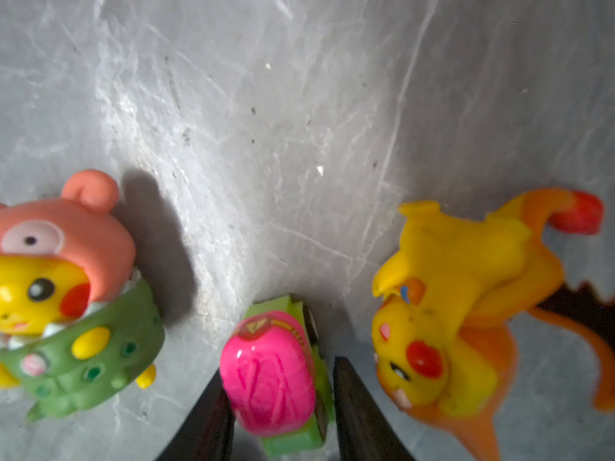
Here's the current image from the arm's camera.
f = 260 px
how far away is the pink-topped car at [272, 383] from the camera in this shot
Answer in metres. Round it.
0.07 m from the camera.
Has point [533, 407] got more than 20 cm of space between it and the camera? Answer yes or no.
No
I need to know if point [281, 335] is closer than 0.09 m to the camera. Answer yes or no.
Yes
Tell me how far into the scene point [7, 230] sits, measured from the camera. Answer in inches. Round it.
2 in or so.
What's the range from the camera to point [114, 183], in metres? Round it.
I'd estimate 0.08 m.
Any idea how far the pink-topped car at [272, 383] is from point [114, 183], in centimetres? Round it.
About 7 cm, straight-line.
